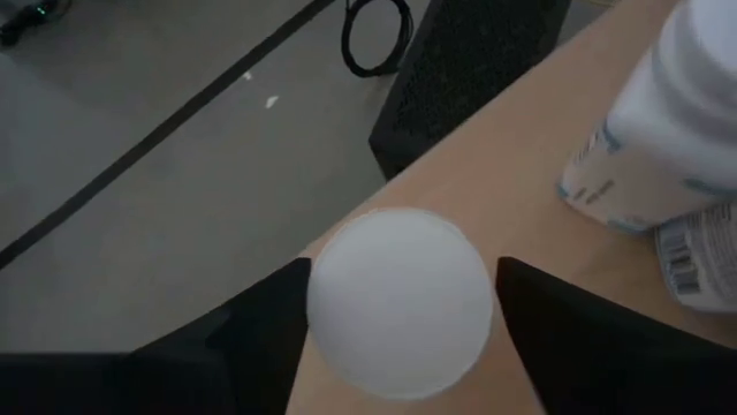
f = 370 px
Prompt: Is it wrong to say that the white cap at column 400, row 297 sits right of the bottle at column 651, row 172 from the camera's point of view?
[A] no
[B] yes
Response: [B]

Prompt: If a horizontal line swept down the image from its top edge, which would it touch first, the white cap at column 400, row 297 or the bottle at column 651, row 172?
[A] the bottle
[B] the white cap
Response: [A]

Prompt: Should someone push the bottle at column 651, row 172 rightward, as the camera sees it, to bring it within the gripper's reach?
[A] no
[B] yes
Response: [A]

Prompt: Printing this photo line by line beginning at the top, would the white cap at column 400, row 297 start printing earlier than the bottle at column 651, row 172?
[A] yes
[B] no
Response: [B]

